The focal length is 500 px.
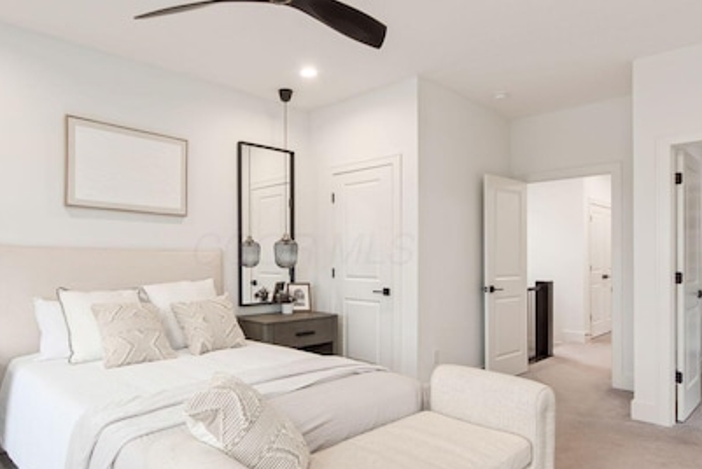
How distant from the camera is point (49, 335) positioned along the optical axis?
2690 mm

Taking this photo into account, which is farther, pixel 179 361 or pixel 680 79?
pixel 680 79

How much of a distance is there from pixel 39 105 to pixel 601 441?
4.17m

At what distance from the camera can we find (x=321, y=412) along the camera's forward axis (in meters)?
2.00

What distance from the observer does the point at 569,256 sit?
283 inches

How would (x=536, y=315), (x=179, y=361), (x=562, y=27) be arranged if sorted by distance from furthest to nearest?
(x=536, y=315)
(x=562, y=27)
(x=179, y=361)

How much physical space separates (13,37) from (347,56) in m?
2.16

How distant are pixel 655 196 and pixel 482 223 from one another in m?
1.37

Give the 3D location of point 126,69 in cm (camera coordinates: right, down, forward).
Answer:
(-161, -118, 345)

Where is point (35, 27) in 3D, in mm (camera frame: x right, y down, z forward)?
(-1964, -1288, 2952)

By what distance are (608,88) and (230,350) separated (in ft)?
12.3

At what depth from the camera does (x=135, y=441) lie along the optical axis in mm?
1577

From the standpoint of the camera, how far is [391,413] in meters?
2.27

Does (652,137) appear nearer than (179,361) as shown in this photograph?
No

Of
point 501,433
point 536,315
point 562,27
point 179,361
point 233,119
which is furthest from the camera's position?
point 536,315

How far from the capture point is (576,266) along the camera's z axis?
707 cm

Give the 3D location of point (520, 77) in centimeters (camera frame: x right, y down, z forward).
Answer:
(132, -123, 414)

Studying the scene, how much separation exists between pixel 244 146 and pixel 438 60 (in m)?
1.68

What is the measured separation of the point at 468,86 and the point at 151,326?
318cm

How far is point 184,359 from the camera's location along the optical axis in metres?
2.74

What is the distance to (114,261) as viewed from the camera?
327 centimetres

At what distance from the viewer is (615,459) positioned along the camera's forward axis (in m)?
3.04

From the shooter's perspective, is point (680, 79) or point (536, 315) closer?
point (680, 79)
